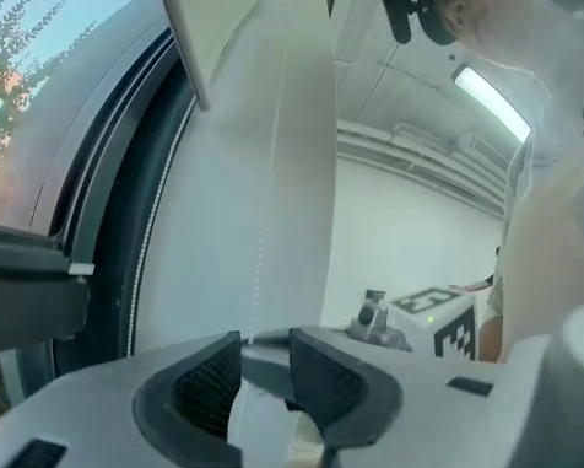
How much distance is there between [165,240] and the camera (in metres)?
0.198

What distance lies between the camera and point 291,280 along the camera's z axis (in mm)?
210

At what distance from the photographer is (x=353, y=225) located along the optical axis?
190.9cm

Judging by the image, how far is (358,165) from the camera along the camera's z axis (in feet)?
6.792

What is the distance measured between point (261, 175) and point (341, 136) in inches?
71.09

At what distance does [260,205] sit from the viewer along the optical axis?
222mm

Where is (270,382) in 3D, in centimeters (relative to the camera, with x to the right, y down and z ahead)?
(-1.1, 9.8, 10.1)

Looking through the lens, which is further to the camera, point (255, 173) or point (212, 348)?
point (255, 173)

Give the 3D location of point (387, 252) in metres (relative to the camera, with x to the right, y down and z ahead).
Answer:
(1.025, 0.188, 1.925)

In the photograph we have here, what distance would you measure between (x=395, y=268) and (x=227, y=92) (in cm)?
214.3

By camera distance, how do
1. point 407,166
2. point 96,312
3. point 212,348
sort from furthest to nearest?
point 407,166, point 96,312, point 212,348

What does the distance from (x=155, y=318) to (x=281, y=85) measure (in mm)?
399

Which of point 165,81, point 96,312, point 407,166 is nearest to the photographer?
point 96,312

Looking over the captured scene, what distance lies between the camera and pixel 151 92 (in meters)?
0.170

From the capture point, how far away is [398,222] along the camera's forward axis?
2.022 metres

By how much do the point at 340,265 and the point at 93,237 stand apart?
1826 mm

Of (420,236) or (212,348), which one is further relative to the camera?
(420,236)

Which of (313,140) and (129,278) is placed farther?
(313,140)

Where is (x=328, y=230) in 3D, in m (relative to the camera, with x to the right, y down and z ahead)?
(0.044, -0.005, 0.227)

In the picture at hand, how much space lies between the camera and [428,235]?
2076 millimetres

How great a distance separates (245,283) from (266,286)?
0.024 m

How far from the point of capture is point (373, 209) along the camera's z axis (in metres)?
1.993

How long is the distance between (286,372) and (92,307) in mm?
228
